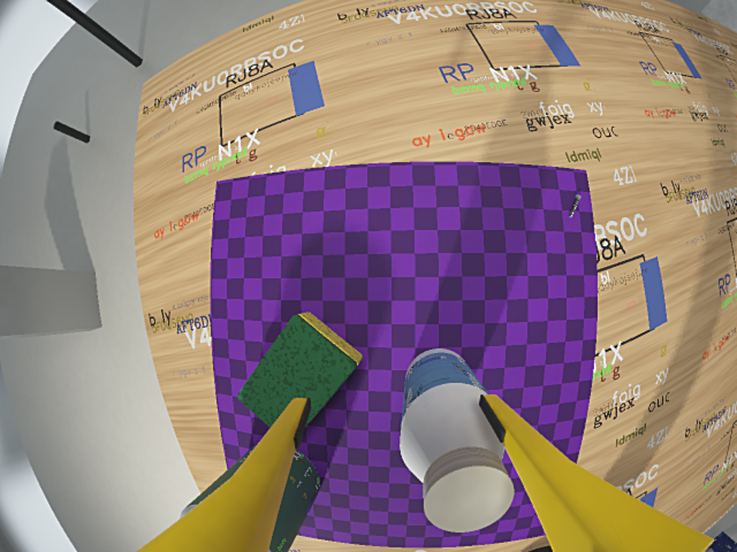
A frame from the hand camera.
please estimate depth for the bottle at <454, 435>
10 cm
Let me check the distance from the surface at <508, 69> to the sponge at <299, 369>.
31 cm
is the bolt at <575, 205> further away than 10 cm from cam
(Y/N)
Y
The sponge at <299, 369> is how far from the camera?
20 cm
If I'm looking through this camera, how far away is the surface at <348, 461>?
22 cm
